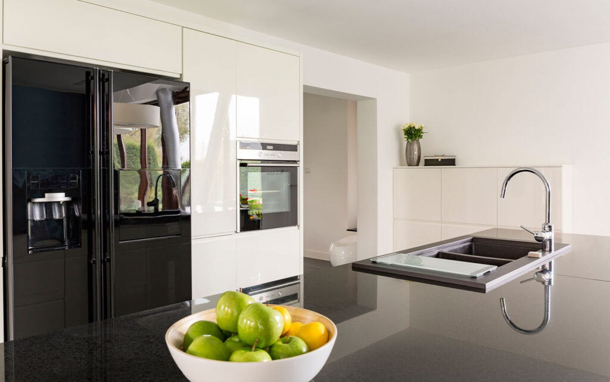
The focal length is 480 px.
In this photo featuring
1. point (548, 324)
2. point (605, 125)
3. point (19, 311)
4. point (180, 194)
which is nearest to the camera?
point (548, 324)

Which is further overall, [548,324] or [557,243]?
[557,243]

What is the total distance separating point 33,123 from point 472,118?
4.57 metres

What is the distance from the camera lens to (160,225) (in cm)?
277

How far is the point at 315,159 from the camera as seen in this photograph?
682cm

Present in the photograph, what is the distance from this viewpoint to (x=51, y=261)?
7.63 ft

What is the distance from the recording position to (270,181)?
11.4ft

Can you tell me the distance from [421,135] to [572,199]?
1.71m

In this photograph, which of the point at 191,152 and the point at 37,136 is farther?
the point at 191,152

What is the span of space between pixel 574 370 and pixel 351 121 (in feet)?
18.8

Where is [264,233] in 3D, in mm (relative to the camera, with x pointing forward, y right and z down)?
(3455, -289, 302)

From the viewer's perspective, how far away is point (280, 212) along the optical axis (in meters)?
3.59

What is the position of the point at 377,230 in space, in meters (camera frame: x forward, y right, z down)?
(5.60, 0.85, 0.45)

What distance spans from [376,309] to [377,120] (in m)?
4.44

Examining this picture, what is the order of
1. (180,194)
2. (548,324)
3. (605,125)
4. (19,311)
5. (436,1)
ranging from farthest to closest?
(605,125), (436,1), (180,194), (19,311), (548,324)

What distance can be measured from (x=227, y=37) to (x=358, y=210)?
3111mm

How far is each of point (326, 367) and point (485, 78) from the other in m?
5.13

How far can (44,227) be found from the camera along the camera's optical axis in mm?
2309

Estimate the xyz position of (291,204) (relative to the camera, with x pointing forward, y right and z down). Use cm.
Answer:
(367, -11, 10)

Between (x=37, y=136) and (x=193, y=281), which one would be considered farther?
(x=193, y=281)

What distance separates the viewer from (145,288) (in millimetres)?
2713

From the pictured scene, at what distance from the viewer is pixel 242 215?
10.8 feet

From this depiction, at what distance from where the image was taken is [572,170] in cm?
477
